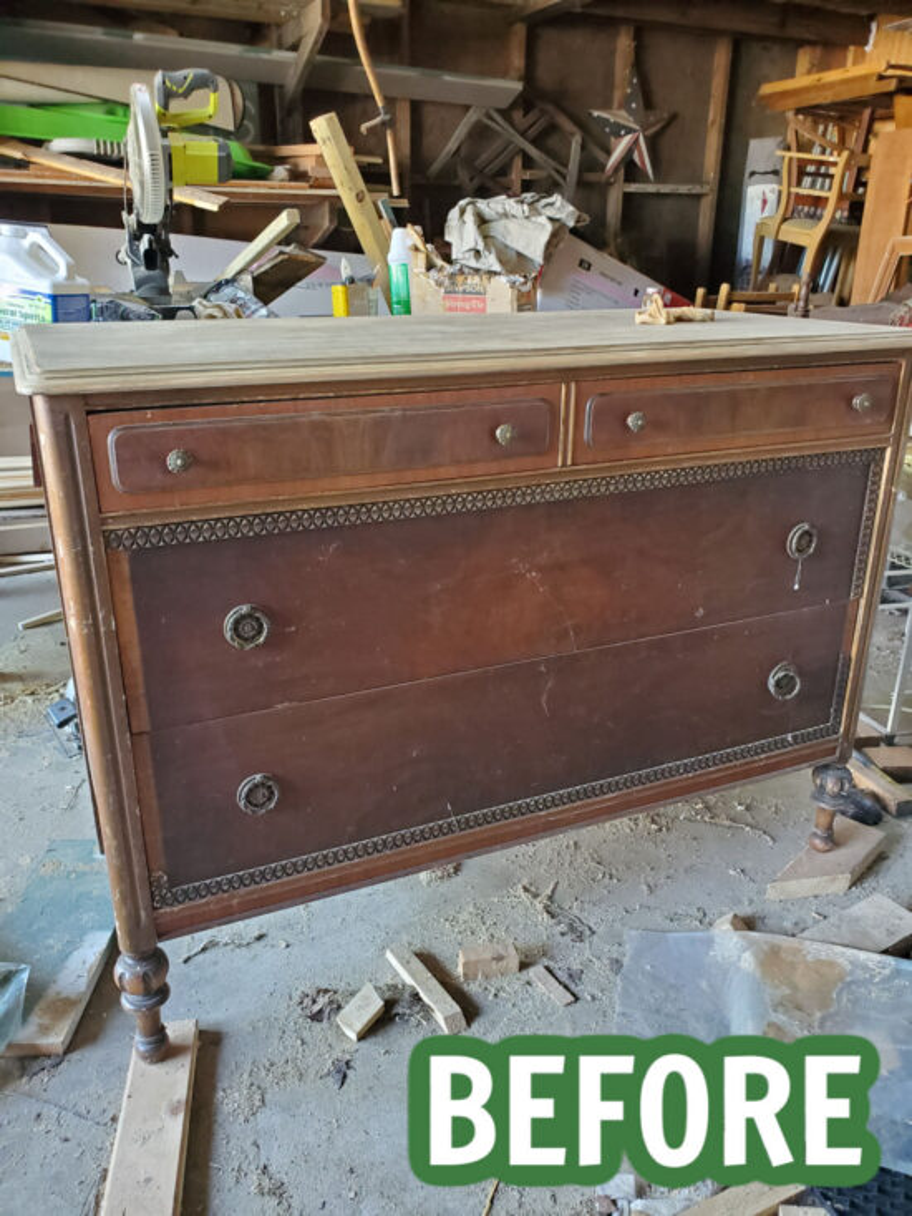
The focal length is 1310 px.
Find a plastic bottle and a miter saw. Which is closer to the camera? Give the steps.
Plastic bottle: pixel (400, 272), depth ≈ 262.6 cm
Miter saw: pixel (163, 175), depth ≈ 222.0 cm
Comparison: 222.0 < 262.6
Closer to the camera: miter saw
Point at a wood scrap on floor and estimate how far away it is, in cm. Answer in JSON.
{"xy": [747, 1200], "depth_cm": 175.0}
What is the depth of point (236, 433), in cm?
173.4
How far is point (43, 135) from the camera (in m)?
3.81
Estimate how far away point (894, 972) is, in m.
2.03
